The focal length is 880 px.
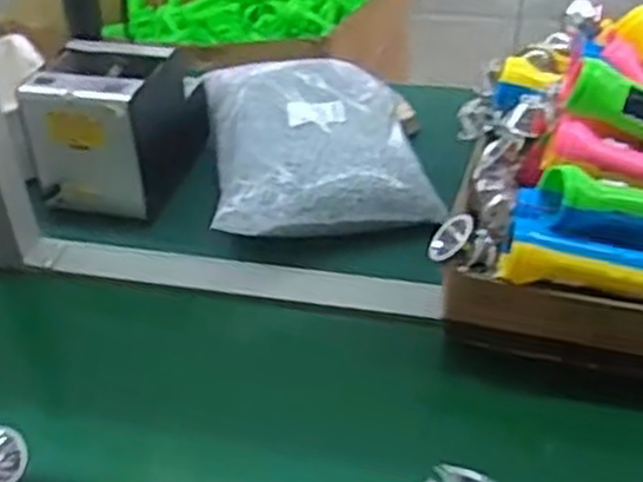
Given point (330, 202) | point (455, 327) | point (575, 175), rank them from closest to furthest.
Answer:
1. point (575, 175)
2. point (455, 327)
3. point (330, 202)

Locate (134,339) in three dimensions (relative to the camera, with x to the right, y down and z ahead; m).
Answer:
(-0.202, 0.107, 0.954)

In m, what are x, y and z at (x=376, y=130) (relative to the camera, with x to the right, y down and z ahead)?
(0.055, -0.112, 0.893)

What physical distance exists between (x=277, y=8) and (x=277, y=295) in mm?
825

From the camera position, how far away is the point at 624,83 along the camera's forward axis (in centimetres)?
75.3

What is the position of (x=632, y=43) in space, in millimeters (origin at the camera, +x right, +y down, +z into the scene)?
(290, -185, 831)

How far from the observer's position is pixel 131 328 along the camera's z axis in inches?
37.38

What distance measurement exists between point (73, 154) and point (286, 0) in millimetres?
780

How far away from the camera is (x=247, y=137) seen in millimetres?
900

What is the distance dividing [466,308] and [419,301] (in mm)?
89

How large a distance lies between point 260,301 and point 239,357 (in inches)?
2.88

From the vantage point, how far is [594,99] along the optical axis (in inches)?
29.31

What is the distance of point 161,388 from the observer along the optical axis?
3.162 feet

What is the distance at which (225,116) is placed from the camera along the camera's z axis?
95.4cm

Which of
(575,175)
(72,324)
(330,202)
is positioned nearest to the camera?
(575,175)

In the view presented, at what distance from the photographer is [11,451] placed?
68.1 centimetres

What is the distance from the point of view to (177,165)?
3.150 ft

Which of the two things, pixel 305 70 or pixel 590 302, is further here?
pixel 305 70

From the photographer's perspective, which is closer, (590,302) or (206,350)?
(590,302)

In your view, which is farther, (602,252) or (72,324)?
(72,324)

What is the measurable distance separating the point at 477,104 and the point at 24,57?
0.56 metres

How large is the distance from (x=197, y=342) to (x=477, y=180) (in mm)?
349

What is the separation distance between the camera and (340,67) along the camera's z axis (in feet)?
3.33
